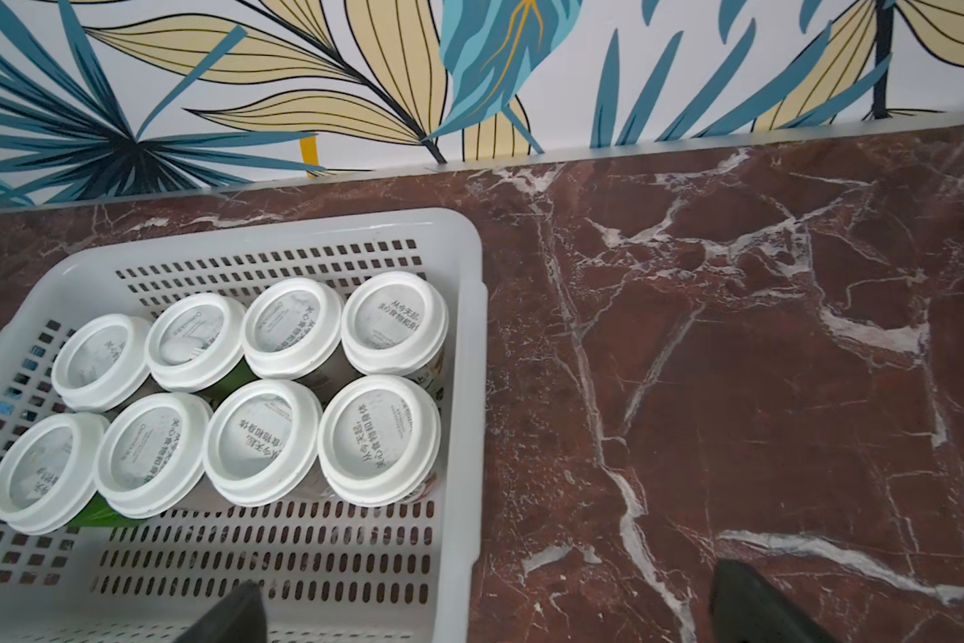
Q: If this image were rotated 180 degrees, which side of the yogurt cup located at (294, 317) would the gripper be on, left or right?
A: left
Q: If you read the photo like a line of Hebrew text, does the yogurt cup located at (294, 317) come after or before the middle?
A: after
